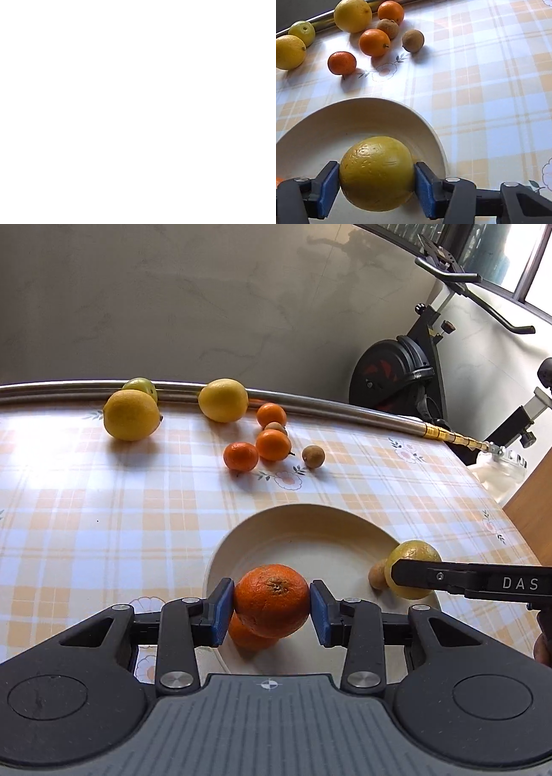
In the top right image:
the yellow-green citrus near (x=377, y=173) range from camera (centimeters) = 12.2
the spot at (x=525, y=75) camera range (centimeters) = 23.3
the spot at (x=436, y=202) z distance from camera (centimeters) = 9.5
